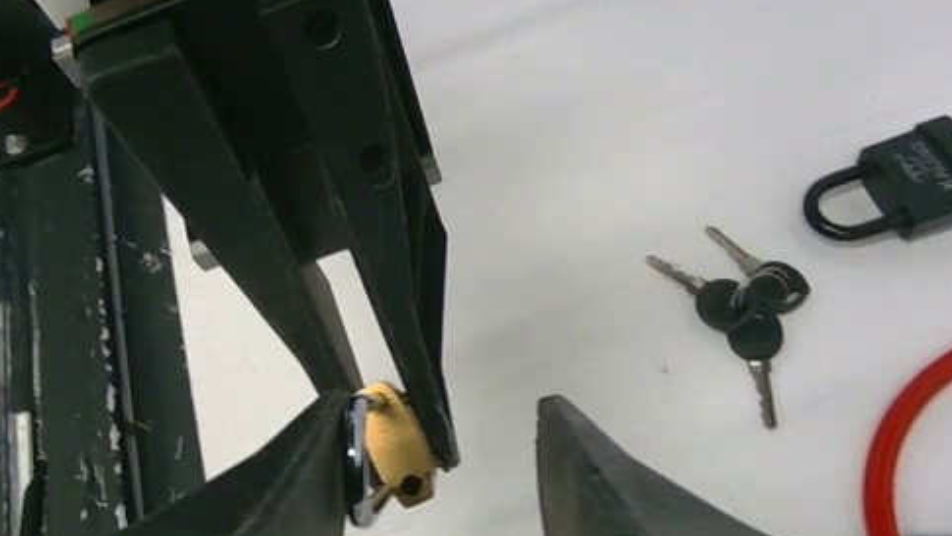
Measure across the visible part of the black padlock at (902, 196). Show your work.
Physical size: about 5.4 cm
Edges: (880, 142), (919, 236)
Apparent size = sqrt((919 - 880)^2 + (236 - 142)^2) = 102 px
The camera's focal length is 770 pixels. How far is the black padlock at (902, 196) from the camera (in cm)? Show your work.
Distance = focal length * physical size / apparent size = 770 * 5.4 / 102 = 40.8 cm
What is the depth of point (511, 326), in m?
0.404
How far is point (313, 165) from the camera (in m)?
0.199
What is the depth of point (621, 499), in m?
0.093
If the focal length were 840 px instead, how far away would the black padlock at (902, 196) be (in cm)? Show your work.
Distance = focal length * physical size / apparent size = 840 * 5.4 / 102 = 44.5 cm
